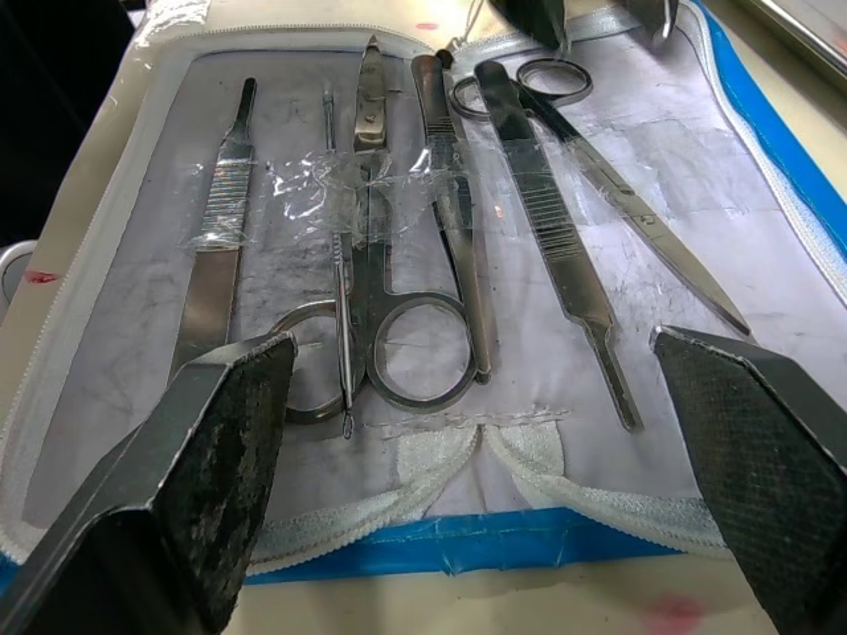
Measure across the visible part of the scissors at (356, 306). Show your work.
Real span ≈ 3.4 cm
Edge pixels: (280, 319), (442, 292)
Span in the image = √((442 - 280)² + (319 - 292)²) = 164 px
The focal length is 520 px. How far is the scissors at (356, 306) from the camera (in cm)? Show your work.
Distance = focal length × real span / span in the image = 520 × 3.4 / 164 = 10.8 cm
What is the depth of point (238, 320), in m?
0.108
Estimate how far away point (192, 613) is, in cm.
6.0
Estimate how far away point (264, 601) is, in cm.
7.5
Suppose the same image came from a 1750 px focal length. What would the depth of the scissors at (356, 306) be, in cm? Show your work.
Distance = focal length × real span / span in the image = 1750 × 3.4 / 164 = 36.3 cm
